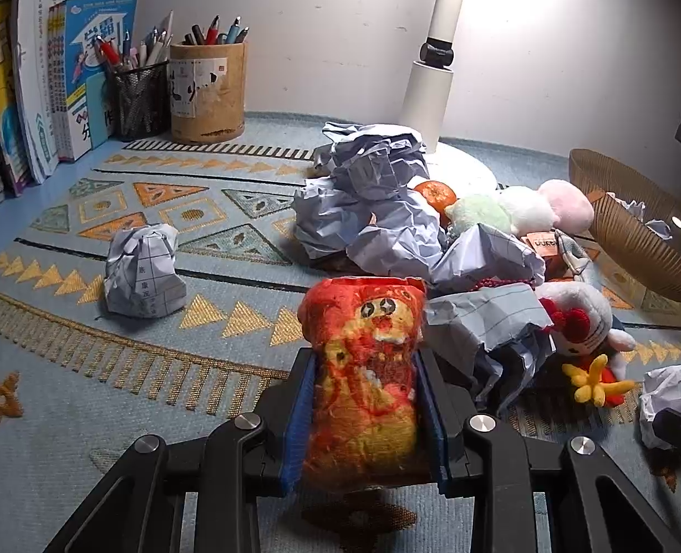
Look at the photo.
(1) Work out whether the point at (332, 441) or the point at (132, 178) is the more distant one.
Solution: point at (132, 178)
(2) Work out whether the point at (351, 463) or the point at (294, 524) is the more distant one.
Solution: point at (294, 524)
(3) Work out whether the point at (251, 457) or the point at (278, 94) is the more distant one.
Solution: point at (278, 94)
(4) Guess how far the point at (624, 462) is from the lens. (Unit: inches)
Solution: 4.8
